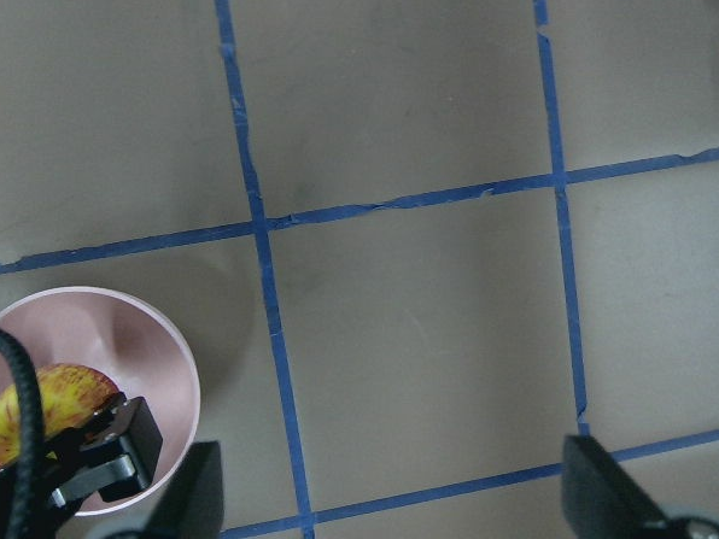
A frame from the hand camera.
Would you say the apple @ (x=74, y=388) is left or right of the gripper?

left

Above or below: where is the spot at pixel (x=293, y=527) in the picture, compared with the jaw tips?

below

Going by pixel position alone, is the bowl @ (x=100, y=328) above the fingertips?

yes

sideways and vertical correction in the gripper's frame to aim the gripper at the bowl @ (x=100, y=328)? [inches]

left 7.7 inches, down 0.9 inches

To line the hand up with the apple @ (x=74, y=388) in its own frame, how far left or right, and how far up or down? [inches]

left 6.6 inches, down 1.4 inches

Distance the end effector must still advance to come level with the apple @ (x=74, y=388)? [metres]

0.158 metres

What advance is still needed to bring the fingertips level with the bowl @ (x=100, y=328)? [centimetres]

25.2 centimetres

